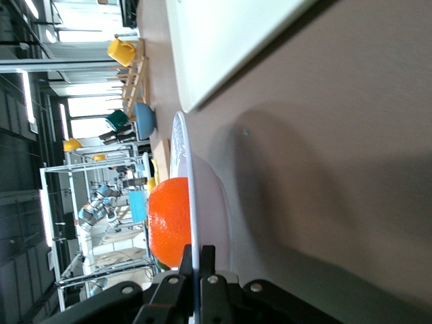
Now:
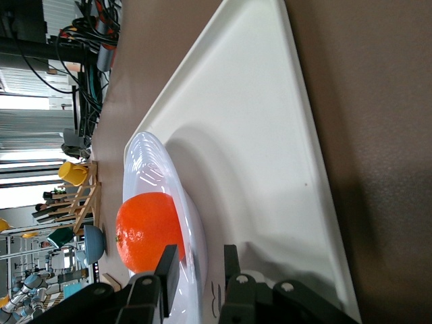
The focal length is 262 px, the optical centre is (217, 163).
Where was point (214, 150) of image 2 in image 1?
out of view
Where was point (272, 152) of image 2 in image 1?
out of view
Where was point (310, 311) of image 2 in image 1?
on the gripper
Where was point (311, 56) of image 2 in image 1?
out of view
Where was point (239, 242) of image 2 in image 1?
out of view
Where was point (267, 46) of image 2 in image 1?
out of view
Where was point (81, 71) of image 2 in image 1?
out of view
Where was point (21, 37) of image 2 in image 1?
out of view
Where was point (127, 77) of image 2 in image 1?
out of view
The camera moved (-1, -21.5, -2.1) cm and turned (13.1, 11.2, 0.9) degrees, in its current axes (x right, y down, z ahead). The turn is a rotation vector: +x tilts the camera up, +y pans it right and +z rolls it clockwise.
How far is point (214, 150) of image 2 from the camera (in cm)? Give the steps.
Same point in image 1: out of view, so can't triangulate
Depth ≈ 20.1 cm
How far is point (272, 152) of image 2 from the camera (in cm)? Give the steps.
Same point in image 1: out of view, so can't triangulate
Depth ≈ 14.4 cm
